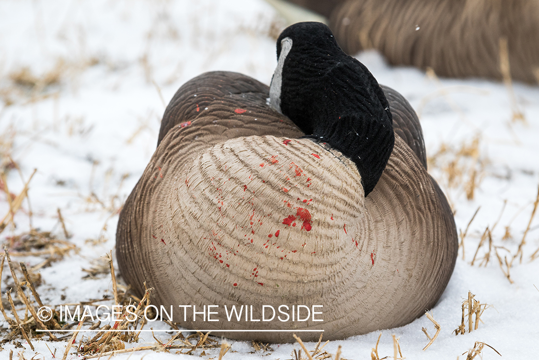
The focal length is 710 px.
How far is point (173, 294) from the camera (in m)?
0.637
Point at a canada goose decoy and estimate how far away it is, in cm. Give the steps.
Position in the image: (289, 203)
Edges: (127, 200), (448, 206)
Size in pixels = √((448 - 127)² + (206 - 200)²) = 321 px
Physical size ≈ 28.0 cm
Depth = focal length · physical size / size in pixels = 710 · 28.0 / 321 = 61.9 cm
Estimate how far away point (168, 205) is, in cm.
63.6
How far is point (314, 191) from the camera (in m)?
0.582
